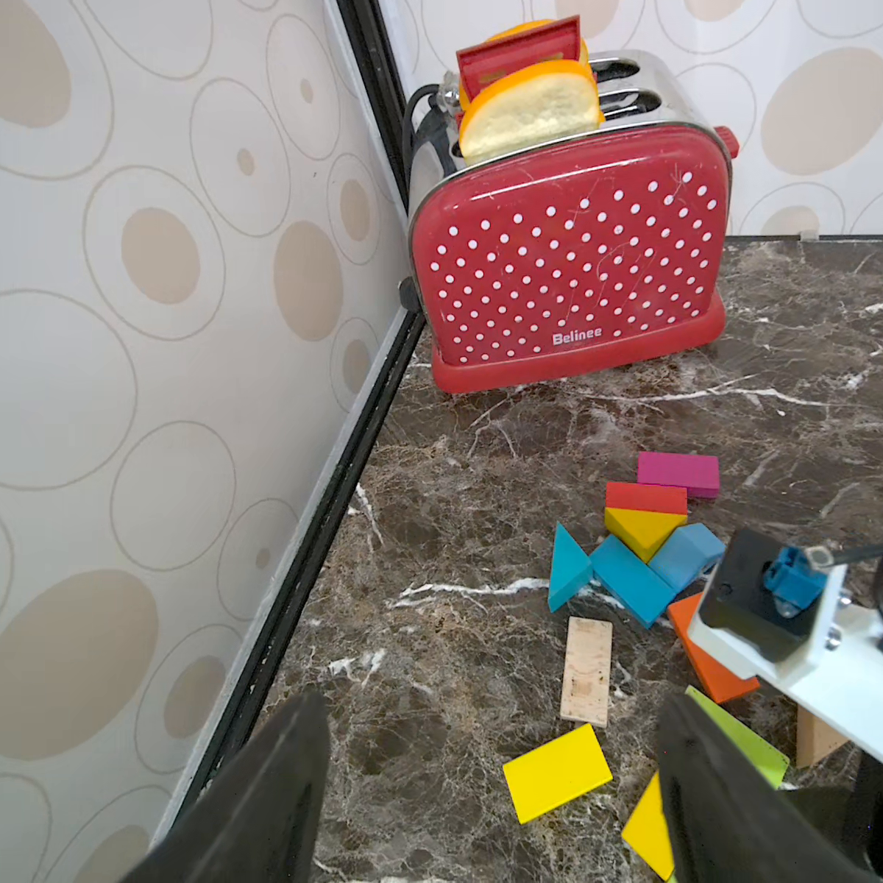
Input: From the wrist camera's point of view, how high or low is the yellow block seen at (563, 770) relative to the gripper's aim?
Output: Offset is 0.212 m down.
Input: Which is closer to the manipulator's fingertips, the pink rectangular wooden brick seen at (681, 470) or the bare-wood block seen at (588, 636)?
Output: It would be the bare-wood block.
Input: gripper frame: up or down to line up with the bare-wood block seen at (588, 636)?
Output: For pointing at the bare-wood block seen at (588, 636), the required vertical shift in the gripper frame is down.
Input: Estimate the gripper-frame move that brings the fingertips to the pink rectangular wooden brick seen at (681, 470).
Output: It's 0.154 m to the right, 0.107 m down and 0.275 m forward in the gripper's frame.
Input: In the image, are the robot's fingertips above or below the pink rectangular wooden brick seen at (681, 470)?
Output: In the image, the robot's fingertips are below the pink rectangular wooden brick seen at (681, 470).
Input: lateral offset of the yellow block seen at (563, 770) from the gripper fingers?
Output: From here, 0.047 m to the right.
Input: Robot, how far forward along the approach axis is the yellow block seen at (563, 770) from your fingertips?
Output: Looks like 0.119 m.
